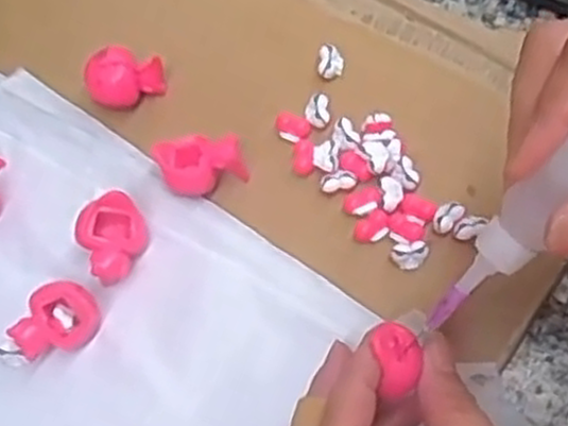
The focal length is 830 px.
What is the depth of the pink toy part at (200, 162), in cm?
33.5
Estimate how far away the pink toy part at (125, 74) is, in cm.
34.7
